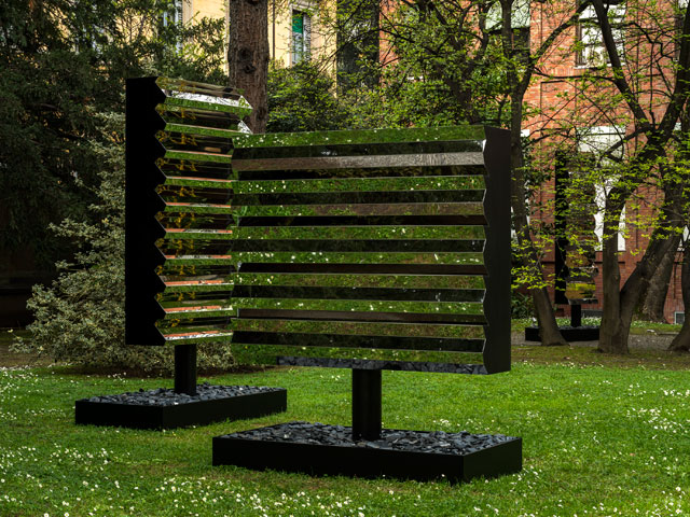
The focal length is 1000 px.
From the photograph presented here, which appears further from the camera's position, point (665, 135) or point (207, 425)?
point (665, 135)

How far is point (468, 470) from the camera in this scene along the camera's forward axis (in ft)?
23.4

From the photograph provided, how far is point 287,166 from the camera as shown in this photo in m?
7.97

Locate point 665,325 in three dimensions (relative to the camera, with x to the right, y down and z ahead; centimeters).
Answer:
(836, 176, 2617)

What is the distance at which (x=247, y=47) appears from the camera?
1600 centimetres

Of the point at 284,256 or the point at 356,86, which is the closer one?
the point at 284,256

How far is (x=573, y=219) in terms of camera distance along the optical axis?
19609 mm

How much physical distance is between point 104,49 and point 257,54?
8.68 m

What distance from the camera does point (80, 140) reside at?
2292 cm

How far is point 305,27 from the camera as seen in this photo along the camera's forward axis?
117 feet

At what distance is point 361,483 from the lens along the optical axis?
7191 millimetres

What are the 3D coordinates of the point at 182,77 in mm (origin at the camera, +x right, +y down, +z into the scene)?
(-3809, -4264, 23578)

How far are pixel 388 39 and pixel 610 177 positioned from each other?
551 centimetres

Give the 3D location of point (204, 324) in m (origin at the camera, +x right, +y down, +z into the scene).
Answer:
(-1.47, 0.69, 10.49)

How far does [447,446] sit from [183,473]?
203 cm

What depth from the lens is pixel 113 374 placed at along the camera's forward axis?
15.3 metres

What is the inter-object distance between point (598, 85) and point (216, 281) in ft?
35.9

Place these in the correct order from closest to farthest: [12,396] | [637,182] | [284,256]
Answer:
1. [284,256]
2. [12,396]
3. [637,182]

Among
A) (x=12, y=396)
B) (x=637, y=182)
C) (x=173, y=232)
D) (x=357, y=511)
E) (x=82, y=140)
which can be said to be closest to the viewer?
(x=357, y=511)

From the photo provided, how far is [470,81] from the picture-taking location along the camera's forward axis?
19219 millimetres

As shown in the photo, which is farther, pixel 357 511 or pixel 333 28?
pixel 333 28

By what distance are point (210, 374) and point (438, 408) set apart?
5080 millimetres

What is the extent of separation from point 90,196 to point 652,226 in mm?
11812
